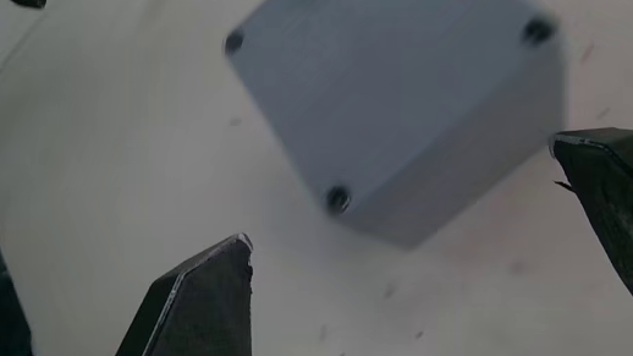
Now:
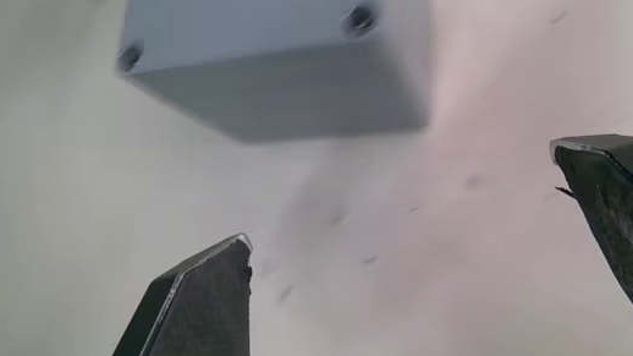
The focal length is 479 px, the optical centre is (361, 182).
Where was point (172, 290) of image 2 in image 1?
on the gripper
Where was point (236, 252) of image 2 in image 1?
on the gripper
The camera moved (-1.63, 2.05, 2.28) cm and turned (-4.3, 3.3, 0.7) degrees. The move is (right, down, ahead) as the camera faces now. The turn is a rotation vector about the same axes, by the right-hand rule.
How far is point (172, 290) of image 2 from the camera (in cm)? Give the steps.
Match in image 1: it moves with the camera, so can't triangulate
Depth ≈ 7.8 cm
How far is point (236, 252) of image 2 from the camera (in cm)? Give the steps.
Match in image 1: it moves with the camera, so can't triangulate
Depth ≈ 10.4 cm
